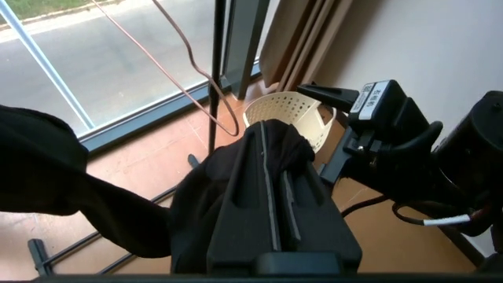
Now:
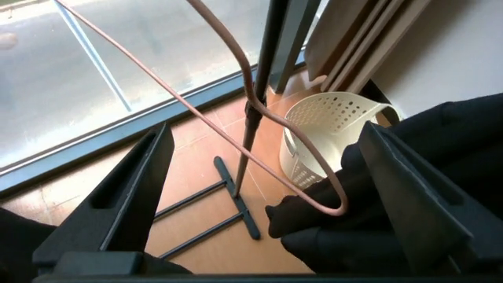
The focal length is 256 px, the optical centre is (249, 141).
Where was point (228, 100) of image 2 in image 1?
[196, 107]
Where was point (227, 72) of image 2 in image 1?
[195, 84]
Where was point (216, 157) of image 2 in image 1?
[189, 155]
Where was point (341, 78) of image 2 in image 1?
[290, 82]
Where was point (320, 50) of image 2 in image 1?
[270, 61]
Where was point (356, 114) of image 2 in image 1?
[303, 109]
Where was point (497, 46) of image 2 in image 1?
[391, 50]
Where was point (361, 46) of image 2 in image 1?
[300, 55]
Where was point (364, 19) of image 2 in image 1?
[300, 34]
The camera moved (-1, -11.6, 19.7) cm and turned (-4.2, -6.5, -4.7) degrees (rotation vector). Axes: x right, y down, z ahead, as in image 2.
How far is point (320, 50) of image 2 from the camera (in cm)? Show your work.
Match in image 1: (270, 61)
Lens distortion: small
With the camera's turn undone = (270, 61) rotated by (4.2, 6.5, 4.7) degrees = (308, 42)
Disparity in x = 308 - 320 = -12 px
Pixels from centre = 308 - 249 = 59 px
Depth = (focal length × move right - pixels from centre × move ahead) / disparity = (256 × (-1) - 59 × 19.7) / (-12) = (-256 - 1162.3) / (-12) = -1418.3 / (-12) = 118.2 cm
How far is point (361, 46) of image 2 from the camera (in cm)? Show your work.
Match in image 1: (300, 55)
Lens distortion: small
With the camera's turn undone = (300, 55) rotated by (4.2, 6.5, 4.7) degrees = (341, 36)
Disparity in x = 341 - 361 = -20 px
Pixels from centre = 341 - 249 = 92 px
Depth = (focal length × move right - pixels from centre × move ahead) / disparity = (256 × (-1) - 92 × 19.7) / (-20) = (-256 - 1812.4) / (-20) = -2068.4 / (-20) = 103.4 cm
